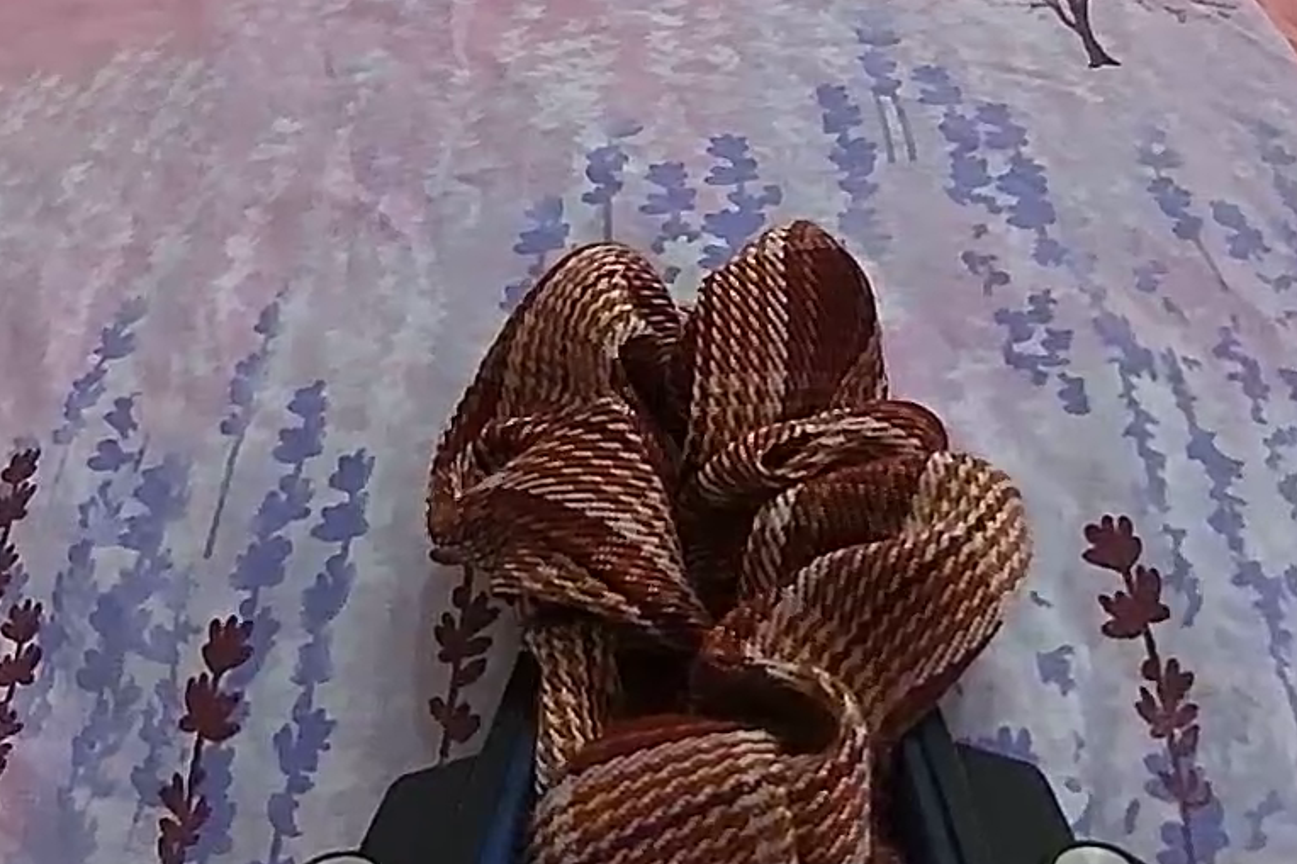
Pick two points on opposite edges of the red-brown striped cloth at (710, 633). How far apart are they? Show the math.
Real size ~ 5.1 cm
Edges: (536, 668), (1026, 571)
Apparent size = sqrt((1026 - 536)**2 + (668 - 571)**2) = 500 px
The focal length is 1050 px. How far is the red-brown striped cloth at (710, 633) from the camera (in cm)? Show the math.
Depth = focal length * real size / apparent size = 1050 * 5.1 / 500 = 10.7 cm
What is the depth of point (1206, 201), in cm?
18.8
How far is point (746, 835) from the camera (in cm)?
8.4
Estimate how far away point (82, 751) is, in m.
0.12
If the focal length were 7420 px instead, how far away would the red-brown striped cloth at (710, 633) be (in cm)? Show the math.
Depth = focal length * real size / apparent size = 7420 * 5.1 / 500 = 75.7 cm
